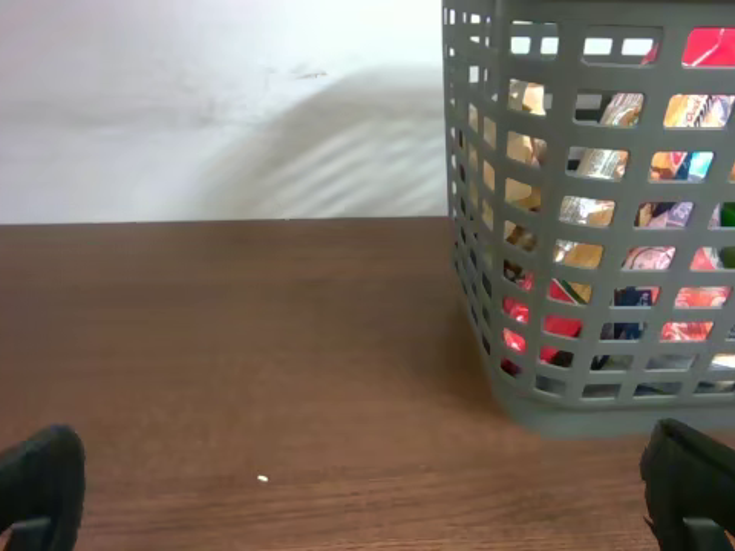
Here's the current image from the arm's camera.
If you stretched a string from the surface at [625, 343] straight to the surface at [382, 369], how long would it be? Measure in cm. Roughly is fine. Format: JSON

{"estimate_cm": 18}

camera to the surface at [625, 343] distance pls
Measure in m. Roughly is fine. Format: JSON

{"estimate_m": 0.26}

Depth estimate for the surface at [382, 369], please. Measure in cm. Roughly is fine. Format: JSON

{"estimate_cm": 38}

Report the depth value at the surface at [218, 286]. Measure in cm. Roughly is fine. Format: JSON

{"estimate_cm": 49}

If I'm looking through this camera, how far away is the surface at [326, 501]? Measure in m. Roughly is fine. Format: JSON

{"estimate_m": 0.28}

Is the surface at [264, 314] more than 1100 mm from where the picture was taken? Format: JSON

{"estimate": false}

